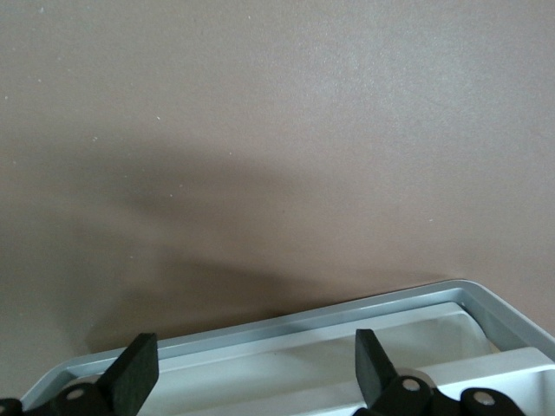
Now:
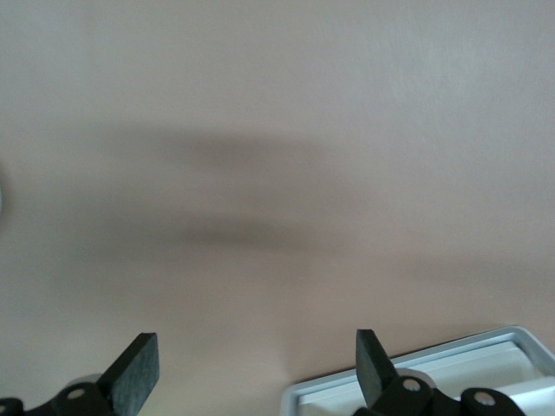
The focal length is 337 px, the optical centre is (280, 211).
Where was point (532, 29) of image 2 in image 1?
out of view
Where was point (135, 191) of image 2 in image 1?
out of view
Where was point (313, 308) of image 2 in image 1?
[120, 202]
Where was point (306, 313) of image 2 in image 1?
[107, 209]
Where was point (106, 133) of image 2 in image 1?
out of view
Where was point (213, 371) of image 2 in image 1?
out of view
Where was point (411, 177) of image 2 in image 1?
out of view
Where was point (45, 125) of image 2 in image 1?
out of view
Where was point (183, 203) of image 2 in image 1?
out of view
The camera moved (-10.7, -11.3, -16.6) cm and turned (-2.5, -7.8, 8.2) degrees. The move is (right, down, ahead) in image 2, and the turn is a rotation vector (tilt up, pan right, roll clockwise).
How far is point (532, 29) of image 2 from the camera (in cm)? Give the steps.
In image 1: out of view, so can't triangulate
Depth ≈ 27.6 cm
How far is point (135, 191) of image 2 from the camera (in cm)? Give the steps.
In image 1: out of view, so can't triangulate
Depth ≈ 35.5 cm
